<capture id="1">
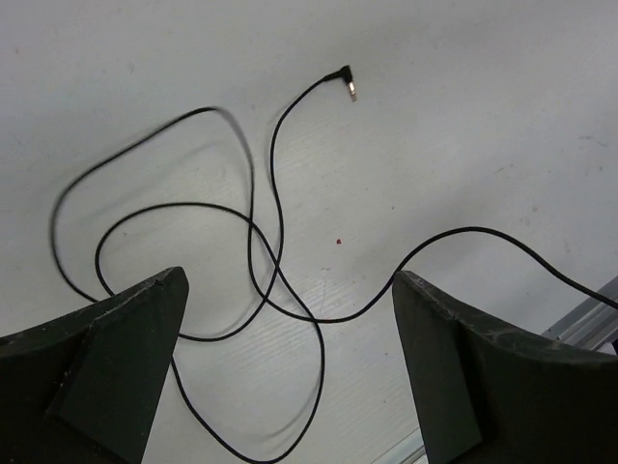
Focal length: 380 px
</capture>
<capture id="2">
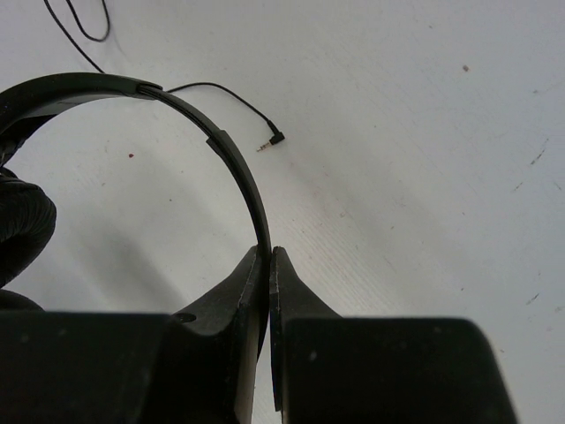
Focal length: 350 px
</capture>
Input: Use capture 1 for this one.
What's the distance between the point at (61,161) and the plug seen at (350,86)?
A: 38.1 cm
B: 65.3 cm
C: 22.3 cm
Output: C: 22.3 cm
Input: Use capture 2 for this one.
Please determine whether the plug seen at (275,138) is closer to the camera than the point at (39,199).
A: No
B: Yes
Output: A: No
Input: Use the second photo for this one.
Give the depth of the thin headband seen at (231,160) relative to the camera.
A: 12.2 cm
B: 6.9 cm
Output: A: 12.2 cm
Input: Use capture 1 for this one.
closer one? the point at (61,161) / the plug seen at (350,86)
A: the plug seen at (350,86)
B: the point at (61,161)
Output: B: the point at (61,161)
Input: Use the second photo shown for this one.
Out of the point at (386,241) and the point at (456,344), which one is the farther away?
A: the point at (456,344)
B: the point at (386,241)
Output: B: the point at (386,241)
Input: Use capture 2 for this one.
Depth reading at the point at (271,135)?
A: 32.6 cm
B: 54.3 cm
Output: A: 32.6 cm
